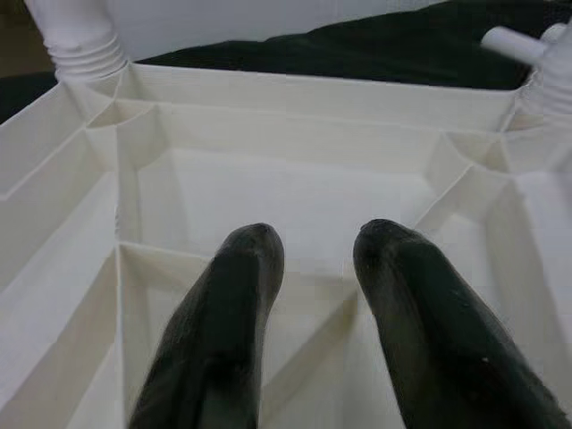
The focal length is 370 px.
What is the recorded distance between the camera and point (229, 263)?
0.070 m

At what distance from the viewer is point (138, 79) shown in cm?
23.7

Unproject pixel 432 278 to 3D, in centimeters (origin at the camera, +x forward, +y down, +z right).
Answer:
(6.7, 1.2, 2.6)

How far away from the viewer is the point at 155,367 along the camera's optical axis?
0.062m

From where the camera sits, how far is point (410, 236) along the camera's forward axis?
0.271 feet

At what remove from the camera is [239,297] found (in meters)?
0.061

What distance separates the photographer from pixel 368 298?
0.305 ft

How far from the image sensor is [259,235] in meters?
0.089

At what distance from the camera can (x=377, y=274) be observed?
0.266 feet

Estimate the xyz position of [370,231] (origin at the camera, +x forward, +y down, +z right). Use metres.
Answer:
(0.095, 0.005, 0.021)

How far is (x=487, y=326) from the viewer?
6.0 cm

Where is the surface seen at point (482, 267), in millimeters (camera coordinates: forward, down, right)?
(156, 24, 83)
